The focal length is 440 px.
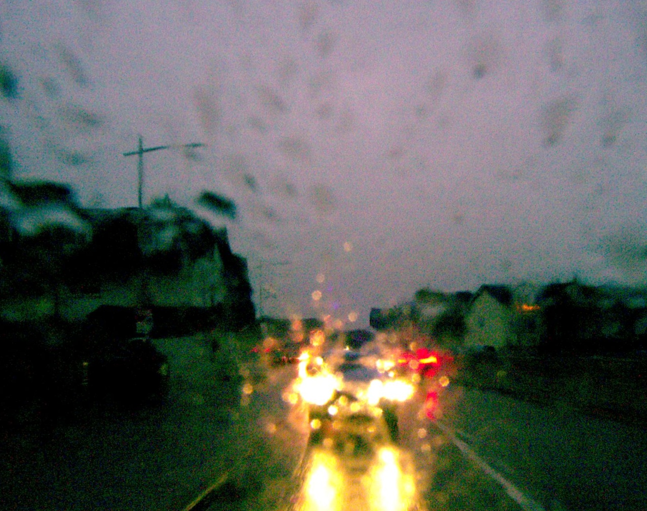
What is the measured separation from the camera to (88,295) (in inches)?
1020

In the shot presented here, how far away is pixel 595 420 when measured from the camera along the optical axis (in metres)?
8.33

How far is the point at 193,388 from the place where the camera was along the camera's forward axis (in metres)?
17.8

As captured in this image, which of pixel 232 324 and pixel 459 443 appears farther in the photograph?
pixel 232 324

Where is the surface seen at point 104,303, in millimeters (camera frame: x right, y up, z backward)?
(-11958, -2837, -25734)

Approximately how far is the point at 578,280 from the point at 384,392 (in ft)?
143

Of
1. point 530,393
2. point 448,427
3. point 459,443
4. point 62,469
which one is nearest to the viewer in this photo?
point 62,469

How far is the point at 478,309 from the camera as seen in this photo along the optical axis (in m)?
56.9

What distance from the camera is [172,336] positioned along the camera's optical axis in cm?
2236

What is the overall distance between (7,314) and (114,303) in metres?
5.40

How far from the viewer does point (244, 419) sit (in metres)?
10.2

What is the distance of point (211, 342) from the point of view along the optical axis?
2251 cm

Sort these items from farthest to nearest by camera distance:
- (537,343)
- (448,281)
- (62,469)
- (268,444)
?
(448,281) → (537,343) → (268,444) → (62,469)

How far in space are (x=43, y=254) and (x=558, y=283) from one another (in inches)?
1756

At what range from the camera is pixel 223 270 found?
35.5 meters

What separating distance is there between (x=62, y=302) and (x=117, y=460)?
22.1 metres

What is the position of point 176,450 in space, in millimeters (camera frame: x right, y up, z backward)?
(-2434, -3203, -7054)

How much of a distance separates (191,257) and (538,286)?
47.0 meters

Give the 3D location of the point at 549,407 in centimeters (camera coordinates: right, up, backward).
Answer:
(585, -384, -1031)

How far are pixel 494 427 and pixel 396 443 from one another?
2472mm

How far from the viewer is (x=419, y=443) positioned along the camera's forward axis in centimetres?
706

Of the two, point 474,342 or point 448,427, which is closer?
point 448,427

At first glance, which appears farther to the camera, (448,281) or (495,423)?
(448,281)
